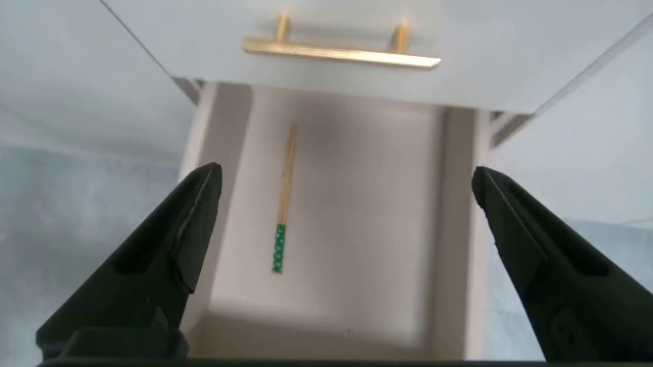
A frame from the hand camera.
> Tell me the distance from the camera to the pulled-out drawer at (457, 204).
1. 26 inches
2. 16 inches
2
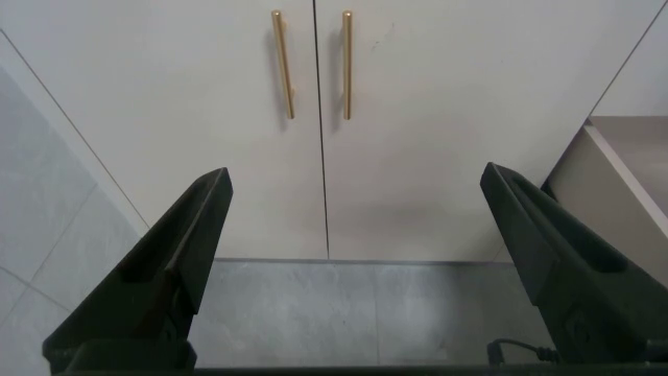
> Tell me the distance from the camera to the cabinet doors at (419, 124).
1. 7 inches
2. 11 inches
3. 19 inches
3
